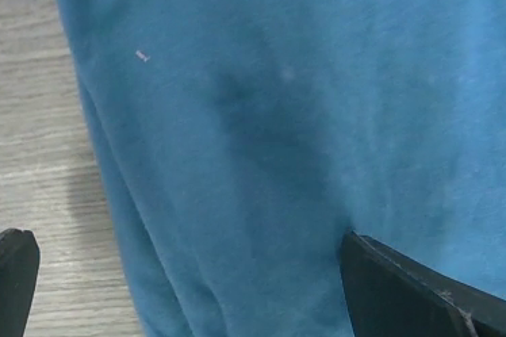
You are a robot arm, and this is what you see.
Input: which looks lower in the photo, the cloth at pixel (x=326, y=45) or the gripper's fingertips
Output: The gripper's fingertips
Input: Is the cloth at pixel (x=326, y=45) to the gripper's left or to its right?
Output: Right
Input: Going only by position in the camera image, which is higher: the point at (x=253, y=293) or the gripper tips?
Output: The gripper tips
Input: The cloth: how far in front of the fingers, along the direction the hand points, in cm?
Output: About 2.9 centimeters
